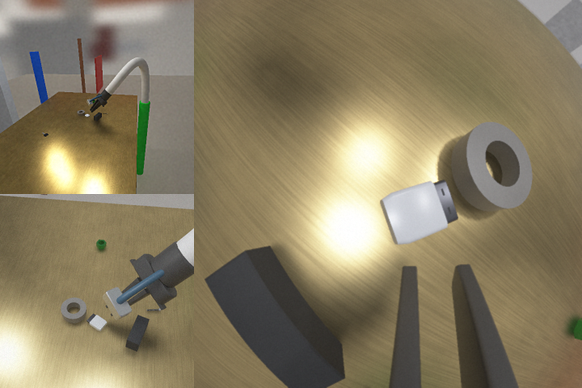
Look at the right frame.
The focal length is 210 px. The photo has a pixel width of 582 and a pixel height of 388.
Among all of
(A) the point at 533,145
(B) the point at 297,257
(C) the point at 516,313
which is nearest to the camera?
(B) the point at 297,257

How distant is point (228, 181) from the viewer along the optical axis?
101 mm

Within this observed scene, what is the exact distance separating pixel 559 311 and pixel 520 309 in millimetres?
70

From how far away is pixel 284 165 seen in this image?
0.111 m

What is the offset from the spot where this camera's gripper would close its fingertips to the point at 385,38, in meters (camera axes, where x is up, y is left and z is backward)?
(0.163, 0.024, -0.060)

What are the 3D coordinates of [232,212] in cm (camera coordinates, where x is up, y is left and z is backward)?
(-1.1, 9.0, -9.9)

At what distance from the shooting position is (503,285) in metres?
0.128

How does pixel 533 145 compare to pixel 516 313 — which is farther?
pixel 533 145

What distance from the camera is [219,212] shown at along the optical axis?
97 mm

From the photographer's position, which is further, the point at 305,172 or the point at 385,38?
the point at 385,38

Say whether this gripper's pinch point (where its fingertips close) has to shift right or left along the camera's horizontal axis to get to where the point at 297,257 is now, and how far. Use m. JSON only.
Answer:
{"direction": "left", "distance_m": 0.069}

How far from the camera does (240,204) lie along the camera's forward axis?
0.332 feet

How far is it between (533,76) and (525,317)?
0.863ft

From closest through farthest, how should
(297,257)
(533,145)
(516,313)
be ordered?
(297,257)
(516,313)
(533,145)

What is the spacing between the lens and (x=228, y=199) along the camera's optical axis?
3.92 inches

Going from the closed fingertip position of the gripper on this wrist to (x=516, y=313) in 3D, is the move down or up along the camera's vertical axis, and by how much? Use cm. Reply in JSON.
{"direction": "down", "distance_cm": 6.2}

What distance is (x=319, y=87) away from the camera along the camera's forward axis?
12.3cm

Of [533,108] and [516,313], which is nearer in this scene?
[516,313]

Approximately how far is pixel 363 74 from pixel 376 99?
0.024 meters

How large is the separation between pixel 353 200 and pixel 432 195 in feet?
0.145

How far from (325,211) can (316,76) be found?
9.1 centimetres

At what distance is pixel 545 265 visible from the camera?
14.1 cm

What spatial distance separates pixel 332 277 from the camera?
0.350ft

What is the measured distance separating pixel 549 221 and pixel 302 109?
0.703ft

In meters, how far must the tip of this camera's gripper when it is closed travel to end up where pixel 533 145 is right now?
0.159

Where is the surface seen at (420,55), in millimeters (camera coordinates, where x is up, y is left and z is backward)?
(113, -23, -147)

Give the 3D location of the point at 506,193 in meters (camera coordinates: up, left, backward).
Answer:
(0.000, -0.074, -0.119)
